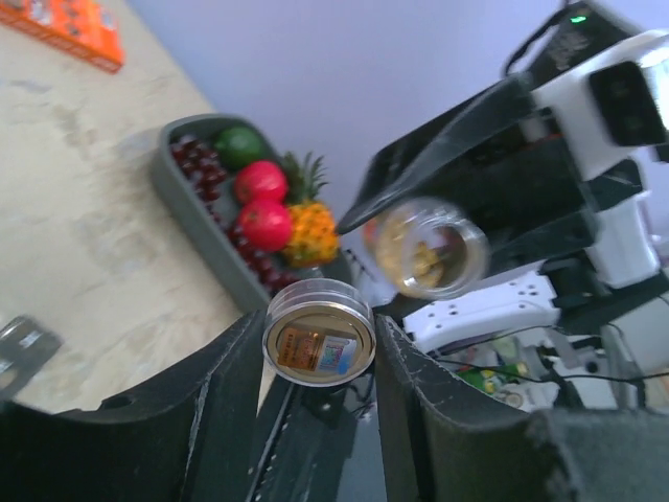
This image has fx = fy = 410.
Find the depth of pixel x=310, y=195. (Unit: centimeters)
I'd estimate 66.7 centimeters.
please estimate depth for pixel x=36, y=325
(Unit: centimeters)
That's 32.5 centimeters.
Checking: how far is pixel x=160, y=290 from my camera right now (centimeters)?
Looks like 46.1 centimeters.
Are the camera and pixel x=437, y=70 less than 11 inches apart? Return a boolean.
False
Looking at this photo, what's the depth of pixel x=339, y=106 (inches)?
I'd estimate 28.6 inches.
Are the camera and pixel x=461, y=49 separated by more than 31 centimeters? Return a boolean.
True
